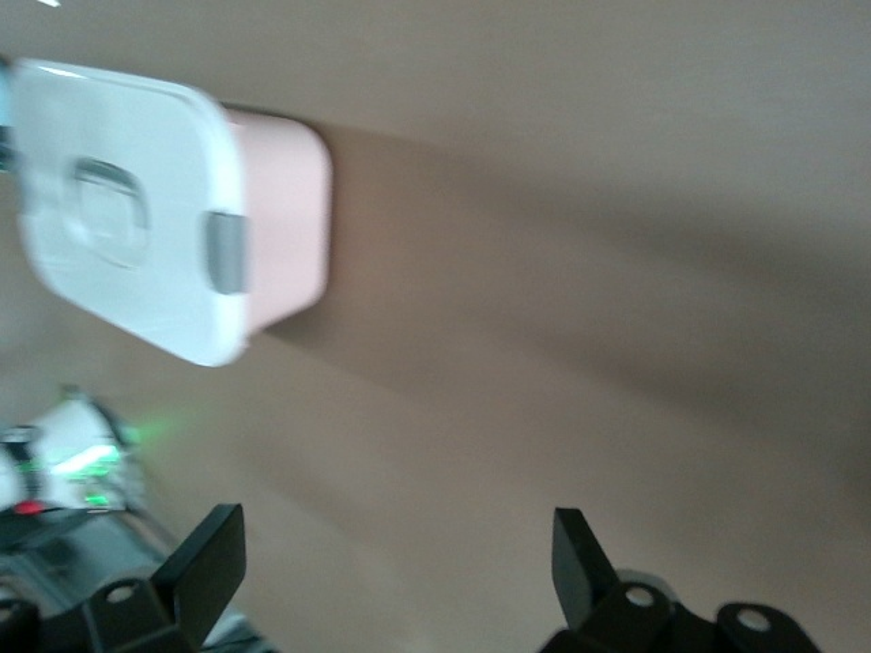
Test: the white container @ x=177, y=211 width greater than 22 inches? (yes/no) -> no
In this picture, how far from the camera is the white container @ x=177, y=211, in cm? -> 40.9 centimeters.
